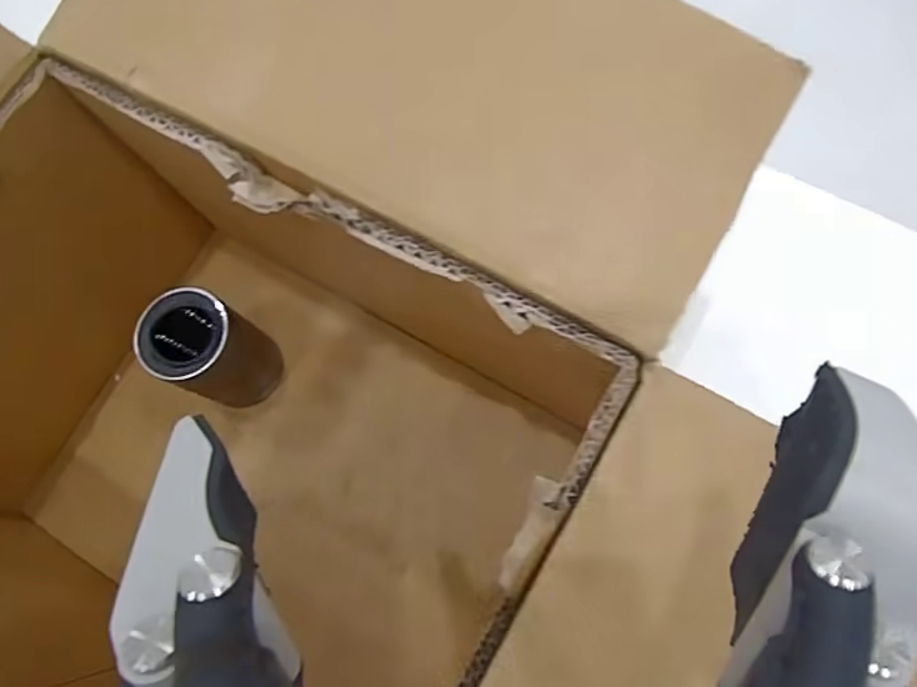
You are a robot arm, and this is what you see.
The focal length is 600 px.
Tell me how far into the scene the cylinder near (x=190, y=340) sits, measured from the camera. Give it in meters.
I'd say 0.332 meters.
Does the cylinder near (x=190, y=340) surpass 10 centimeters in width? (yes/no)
no
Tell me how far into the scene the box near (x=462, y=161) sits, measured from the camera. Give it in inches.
8.5 inches from the camera.
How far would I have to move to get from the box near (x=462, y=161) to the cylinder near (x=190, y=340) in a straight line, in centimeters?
It comes to 20.9 centimeters.
